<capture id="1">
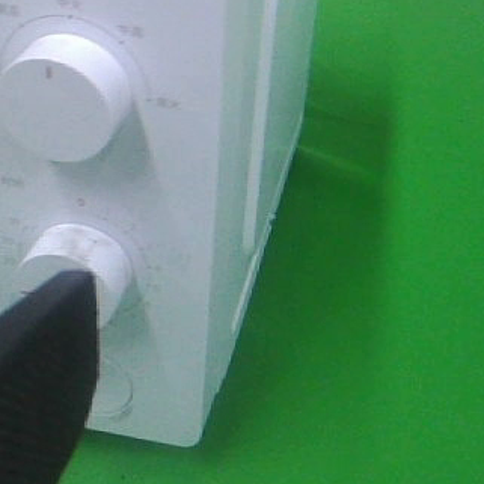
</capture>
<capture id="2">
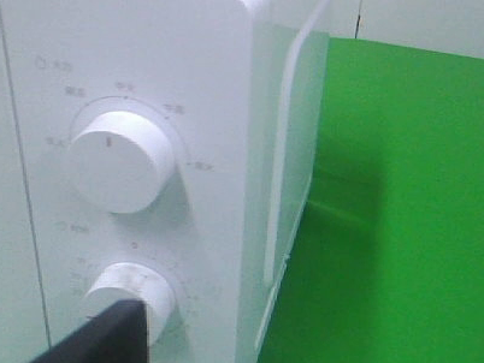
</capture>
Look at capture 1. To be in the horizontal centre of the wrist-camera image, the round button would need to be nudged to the right.
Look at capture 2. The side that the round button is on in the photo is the left.
